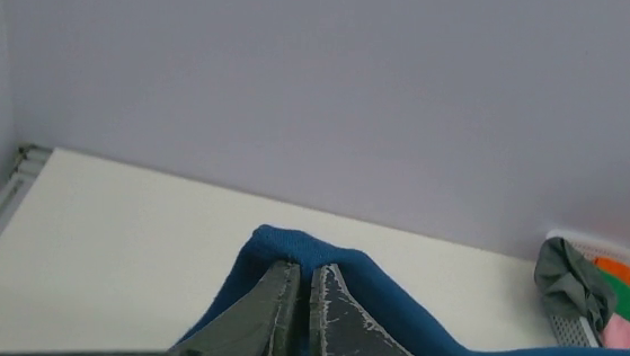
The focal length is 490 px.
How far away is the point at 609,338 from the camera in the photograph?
755 millimetres

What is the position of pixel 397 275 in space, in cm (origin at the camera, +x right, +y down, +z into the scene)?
(14.6, 17.1, 84.5)

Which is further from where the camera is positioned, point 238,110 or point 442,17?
point 238,110

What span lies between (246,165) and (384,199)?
255 mm

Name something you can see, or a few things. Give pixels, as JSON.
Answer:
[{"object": "cloth", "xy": [391, 312]}]

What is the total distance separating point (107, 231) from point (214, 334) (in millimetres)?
705

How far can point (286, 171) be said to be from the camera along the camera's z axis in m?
0.833

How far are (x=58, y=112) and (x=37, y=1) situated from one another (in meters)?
0.178

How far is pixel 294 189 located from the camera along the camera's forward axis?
86.0cm

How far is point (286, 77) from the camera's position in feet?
2.329

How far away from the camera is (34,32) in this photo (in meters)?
0.672

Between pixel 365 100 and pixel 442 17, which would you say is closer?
pixel 442 17

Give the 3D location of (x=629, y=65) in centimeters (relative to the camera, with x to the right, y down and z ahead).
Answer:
(45.9, -16.3, 68.1)

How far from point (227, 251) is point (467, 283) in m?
0.444

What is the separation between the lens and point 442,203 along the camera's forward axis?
0.878 meters

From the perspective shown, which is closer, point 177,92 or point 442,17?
point 442,17

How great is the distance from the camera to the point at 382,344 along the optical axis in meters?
0.080

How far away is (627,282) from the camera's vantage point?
87.2cm
